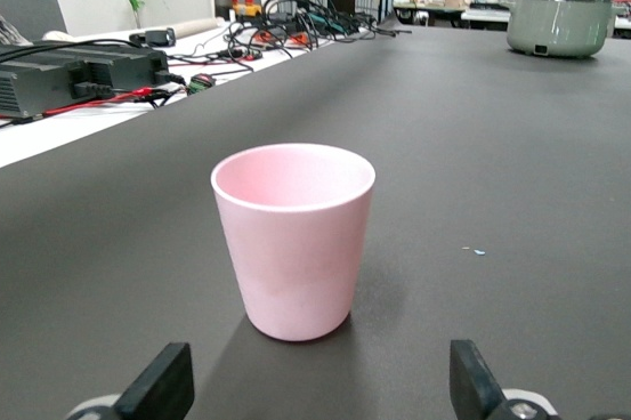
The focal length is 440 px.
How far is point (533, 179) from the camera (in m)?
0.419
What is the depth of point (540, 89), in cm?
77.1
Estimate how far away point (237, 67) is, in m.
0.897
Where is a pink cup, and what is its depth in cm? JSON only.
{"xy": [308, 267], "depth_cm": 19.6}
